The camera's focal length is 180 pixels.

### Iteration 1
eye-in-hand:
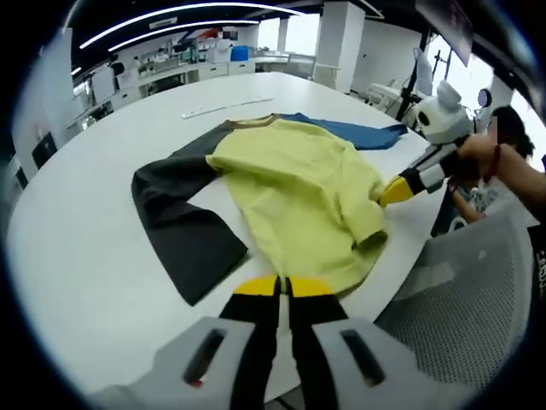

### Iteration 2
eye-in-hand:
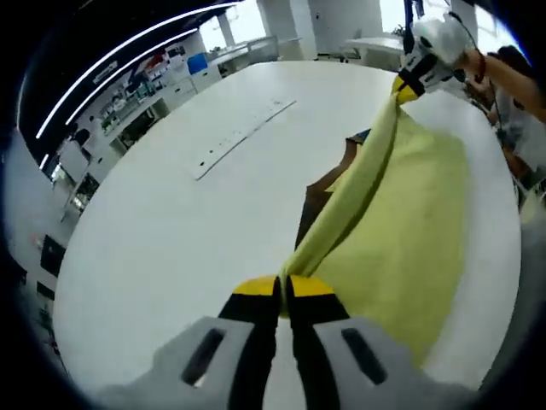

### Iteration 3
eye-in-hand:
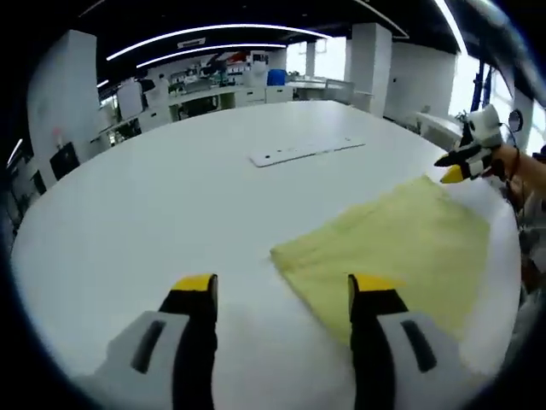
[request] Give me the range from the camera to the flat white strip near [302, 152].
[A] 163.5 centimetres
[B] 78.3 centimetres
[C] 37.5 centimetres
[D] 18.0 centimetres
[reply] C
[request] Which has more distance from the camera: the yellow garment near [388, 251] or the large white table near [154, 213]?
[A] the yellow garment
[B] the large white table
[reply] B
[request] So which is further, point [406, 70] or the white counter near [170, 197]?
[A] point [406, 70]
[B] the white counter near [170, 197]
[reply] A
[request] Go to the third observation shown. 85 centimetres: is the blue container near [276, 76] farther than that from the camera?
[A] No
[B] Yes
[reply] B
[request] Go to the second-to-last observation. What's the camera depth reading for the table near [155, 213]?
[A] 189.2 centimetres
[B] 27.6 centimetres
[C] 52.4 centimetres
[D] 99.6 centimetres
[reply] B
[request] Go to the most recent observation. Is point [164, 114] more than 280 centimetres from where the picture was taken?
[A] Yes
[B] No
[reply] B
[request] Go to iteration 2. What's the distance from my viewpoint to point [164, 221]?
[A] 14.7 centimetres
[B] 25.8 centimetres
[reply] B
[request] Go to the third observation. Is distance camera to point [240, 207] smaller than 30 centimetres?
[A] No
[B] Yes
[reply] B
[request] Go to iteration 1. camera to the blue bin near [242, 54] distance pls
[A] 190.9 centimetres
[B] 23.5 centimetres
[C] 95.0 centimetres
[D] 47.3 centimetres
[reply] A
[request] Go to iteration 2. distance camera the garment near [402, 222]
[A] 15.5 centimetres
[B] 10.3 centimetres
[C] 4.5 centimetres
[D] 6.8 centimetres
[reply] A
